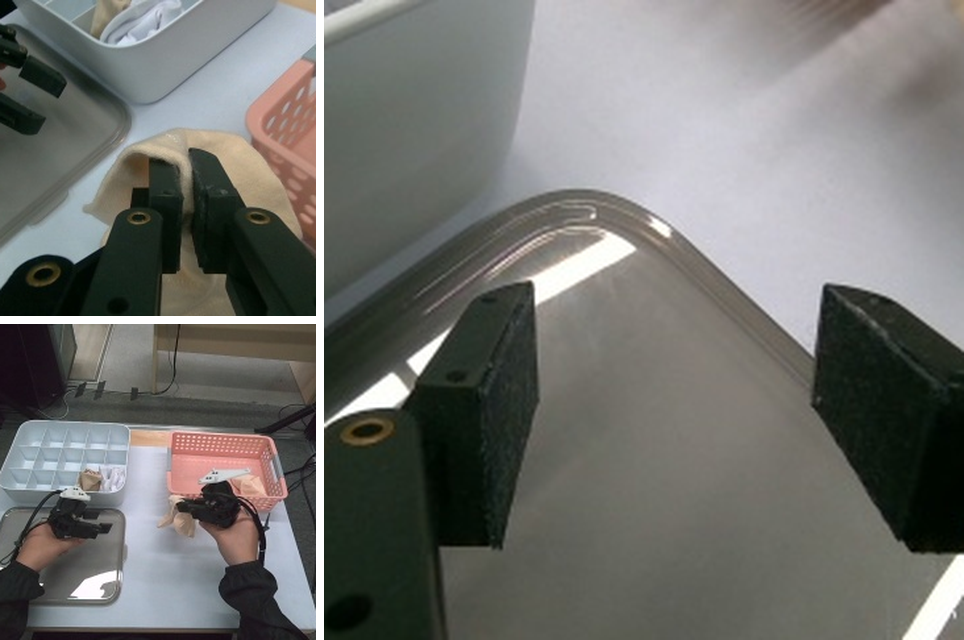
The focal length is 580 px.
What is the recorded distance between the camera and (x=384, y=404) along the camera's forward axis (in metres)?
0.128

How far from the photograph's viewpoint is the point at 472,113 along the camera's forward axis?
119mm

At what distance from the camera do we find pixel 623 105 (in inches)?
7.19

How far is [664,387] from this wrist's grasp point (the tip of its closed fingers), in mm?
35

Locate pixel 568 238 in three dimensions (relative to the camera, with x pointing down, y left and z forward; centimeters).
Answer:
(-2.2, 2.1, 15.7)

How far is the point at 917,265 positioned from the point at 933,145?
5.5 centimetres

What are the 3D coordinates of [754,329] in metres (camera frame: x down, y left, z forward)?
(0.003, -0.030, 0.161)

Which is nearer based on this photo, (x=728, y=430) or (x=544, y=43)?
(x=728, y=430)

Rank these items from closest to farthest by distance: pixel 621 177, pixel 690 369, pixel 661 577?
pixel 661 577
pixel 690 369
pixel 621 177

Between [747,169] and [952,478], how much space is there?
0.441 ft

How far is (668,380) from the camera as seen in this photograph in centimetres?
14.8

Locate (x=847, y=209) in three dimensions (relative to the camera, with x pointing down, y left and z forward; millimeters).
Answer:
(-36, -65, 188)

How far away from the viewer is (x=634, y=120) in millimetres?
181

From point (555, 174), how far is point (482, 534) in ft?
0.378

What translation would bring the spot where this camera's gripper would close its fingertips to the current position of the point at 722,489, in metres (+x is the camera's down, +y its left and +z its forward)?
(0.034, -0.013, 0.027)

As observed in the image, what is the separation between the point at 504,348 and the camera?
83mm

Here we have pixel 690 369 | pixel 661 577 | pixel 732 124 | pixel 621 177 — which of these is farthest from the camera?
pixel 732 124

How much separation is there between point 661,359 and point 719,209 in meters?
0.054

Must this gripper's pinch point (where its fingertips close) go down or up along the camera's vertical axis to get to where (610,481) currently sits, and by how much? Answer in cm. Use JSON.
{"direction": "down", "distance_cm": 3.1}

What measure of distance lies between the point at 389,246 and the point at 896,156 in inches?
6.64

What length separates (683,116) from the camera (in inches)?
7.37

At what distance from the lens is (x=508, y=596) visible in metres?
0.119

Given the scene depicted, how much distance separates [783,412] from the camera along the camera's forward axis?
0.152 m

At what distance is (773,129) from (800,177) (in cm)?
2.0

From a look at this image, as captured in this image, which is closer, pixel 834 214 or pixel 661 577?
pixel 661 577

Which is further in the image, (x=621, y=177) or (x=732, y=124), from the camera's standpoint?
(x=732, y=124)

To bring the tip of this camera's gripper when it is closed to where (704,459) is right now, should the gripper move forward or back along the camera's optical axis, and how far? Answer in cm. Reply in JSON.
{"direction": "forward", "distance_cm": 2.9}
